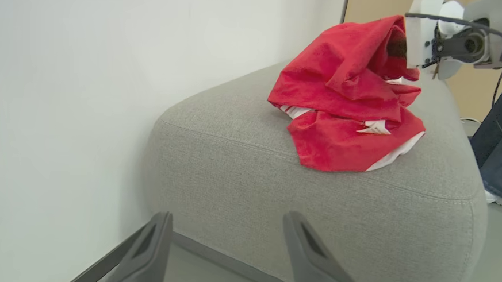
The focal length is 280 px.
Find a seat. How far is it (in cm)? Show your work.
Location: (238, 154)
Endpoints: (159, 117), (486, 227)
Span in pixels = sqrt((486 - 159)^2 + (227 - 117)^2) = 345 px
Real span ≈ 50.6 cm
Distance from the camera = focal length * real span / span in pixels = 280 * 50.6 / 345 = 41.1 cm
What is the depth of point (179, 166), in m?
0.477
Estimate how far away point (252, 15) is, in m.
0.766
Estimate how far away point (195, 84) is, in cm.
65.1
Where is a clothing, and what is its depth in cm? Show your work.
Location: (343, 107)
Endpoints: (327, 29), (368, 170)
Span in pixels = sqrt((368 - 327)^2 + (170 - 29)^2) = 147 px
Real span ≈ 18.4 cm
Distance from the camera = focal length * real span / span in pixels = 280 * 18.4 / 147 = 35.0 cm
